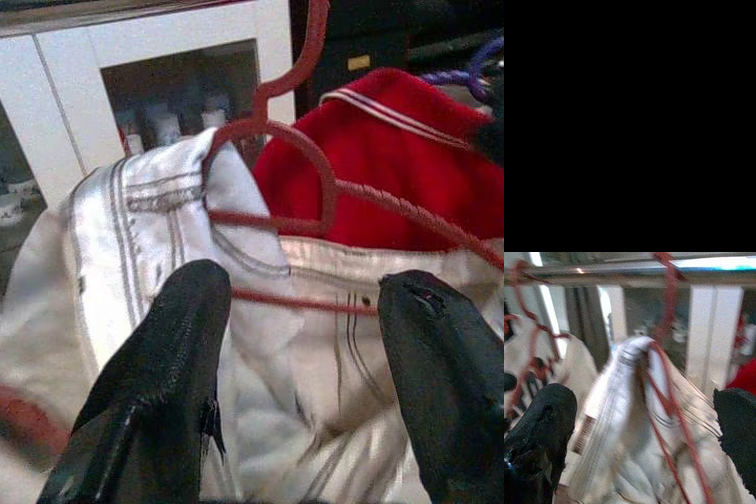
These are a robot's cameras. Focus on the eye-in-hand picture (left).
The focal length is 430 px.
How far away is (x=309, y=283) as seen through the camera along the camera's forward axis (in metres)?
0.365

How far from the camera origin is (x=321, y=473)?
0.267 m

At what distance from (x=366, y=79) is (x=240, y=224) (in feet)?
0.519

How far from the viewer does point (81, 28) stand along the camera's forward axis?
0.545 metres

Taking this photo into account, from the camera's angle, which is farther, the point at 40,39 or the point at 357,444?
the point at 40,39

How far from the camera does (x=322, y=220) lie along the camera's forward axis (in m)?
0.353

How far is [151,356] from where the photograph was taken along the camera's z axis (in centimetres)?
6.8

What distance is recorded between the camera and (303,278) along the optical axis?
366 mm

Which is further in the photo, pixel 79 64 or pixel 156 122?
pixel 156 122

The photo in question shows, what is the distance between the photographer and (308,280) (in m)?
0.365

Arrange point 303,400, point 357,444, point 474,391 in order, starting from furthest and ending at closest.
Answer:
point 303,400
point 357,444
point 474,391

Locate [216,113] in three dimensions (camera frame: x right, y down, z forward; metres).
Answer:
(-0.066, -0.258, 0.802)

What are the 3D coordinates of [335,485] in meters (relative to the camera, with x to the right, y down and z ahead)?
(0.050, 0.140, 0.252)

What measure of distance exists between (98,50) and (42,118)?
0.374ft

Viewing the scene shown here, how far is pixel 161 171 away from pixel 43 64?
0.427m

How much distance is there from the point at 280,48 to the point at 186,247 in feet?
1.877

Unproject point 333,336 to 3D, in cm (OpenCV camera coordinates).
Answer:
(7.2, 7.5, 37.7)

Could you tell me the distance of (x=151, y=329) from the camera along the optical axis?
0.244 ft

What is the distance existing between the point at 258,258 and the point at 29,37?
1.497ft

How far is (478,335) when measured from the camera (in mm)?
68

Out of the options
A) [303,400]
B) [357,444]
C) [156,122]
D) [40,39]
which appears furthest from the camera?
[156,122]

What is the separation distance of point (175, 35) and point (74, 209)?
1.498ft

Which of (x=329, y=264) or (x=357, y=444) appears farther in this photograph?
(x=329, y=264)
